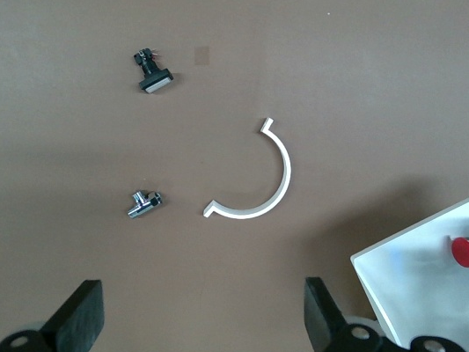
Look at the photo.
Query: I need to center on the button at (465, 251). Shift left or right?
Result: right
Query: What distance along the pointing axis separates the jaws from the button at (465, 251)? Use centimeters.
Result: 26.5
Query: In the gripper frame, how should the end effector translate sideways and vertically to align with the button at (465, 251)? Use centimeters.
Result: right: 31.7, then down: 8.3
